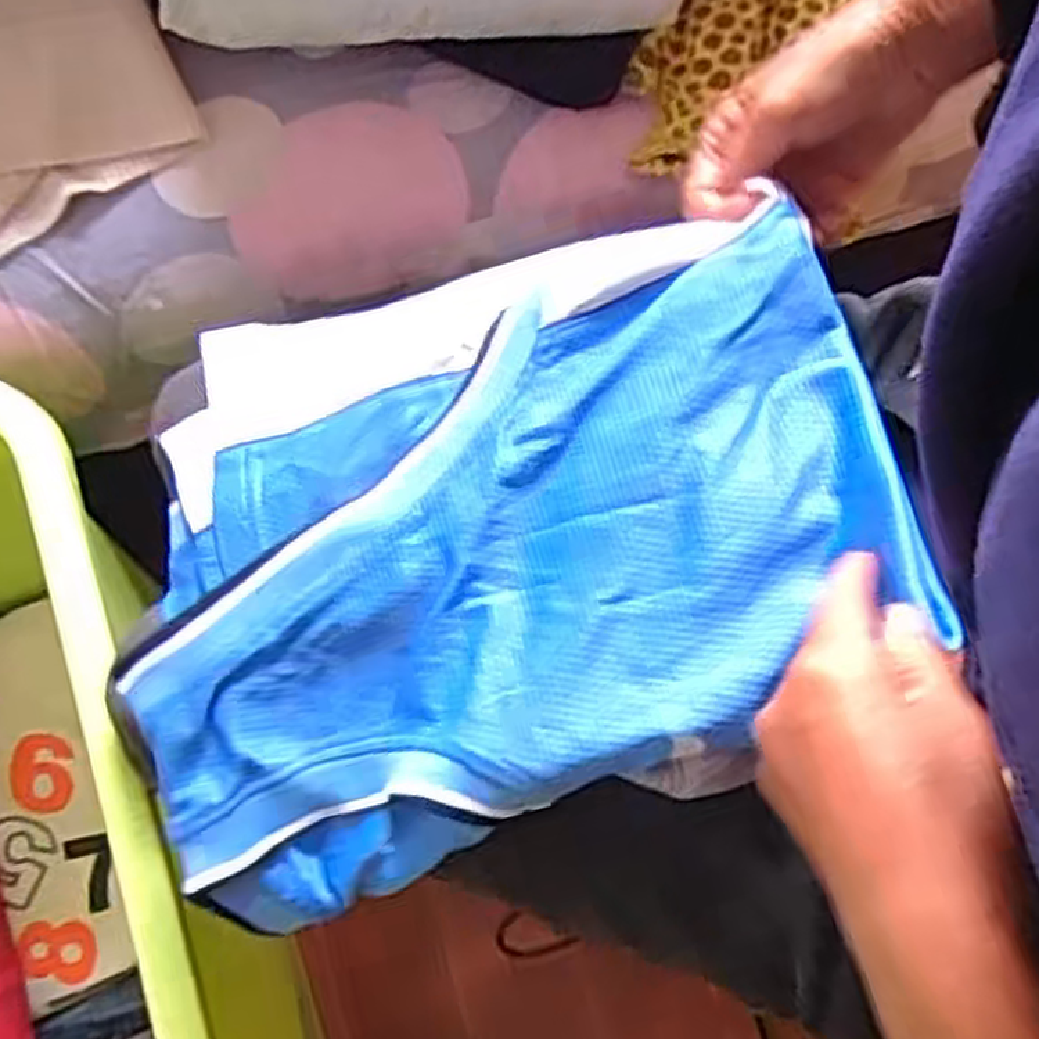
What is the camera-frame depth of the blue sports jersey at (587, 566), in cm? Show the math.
Opposite edges: (112, 708), (899, 451)
Actual span parallel to the image plane ≈ 33.6 cm
Span in the image = sqrt((899 - 112)^2 + (708 - 451)^2) = 828 px
Focal length ≈ 1090 px
Distance from the camera = focal length * actual span / span in the image = 1090 * 33.6 / 828 = 44.2 cm
